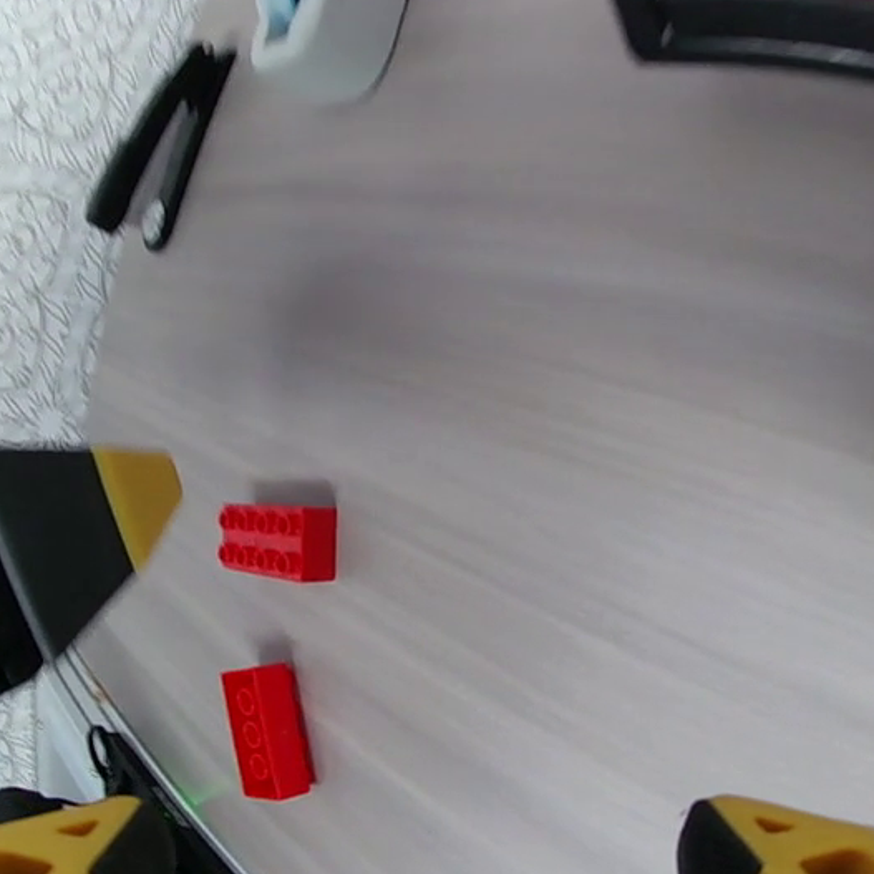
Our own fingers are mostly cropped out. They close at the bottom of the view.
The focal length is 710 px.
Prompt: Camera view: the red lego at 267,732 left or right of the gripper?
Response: left

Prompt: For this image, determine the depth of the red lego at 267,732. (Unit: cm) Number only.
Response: 29.9

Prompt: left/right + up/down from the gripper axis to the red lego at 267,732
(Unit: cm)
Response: left by 7.9, then down by 14.6

